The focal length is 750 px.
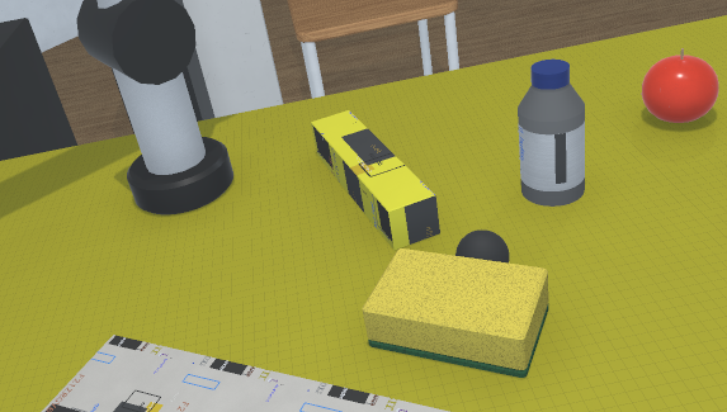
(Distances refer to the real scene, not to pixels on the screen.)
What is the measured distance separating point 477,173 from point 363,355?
0.249 m

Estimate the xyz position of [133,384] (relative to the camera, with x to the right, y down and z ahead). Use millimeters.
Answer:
(-165, 128, 535)

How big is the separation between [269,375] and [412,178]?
0.698ft

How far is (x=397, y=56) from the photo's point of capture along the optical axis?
9.568 ft

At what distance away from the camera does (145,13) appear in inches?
24.77

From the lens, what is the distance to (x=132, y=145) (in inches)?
34.33

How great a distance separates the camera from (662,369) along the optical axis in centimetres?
47.9

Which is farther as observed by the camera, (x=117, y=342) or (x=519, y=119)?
(x=519, y=119)

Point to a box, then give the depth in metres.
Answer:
(377,180), 0.644 metres

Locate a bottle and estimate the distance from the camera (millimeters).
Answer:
(552, 137), 607 millimeters

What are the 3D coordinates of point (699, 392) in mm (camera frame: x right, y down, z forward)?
(202, 112, 461)

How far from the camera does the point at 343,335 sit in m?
0.547

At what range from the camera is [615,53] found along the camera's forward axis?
34.71 inches

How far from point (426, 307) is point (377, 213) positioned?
0.481ft

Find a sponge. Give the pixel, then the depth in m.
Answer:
[459,311], 0.497 m

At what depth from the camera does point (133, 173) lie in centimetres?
73.5

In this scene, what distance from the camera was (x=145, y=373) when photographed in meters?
0.543

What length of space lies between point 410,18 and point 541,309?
5.085 feet
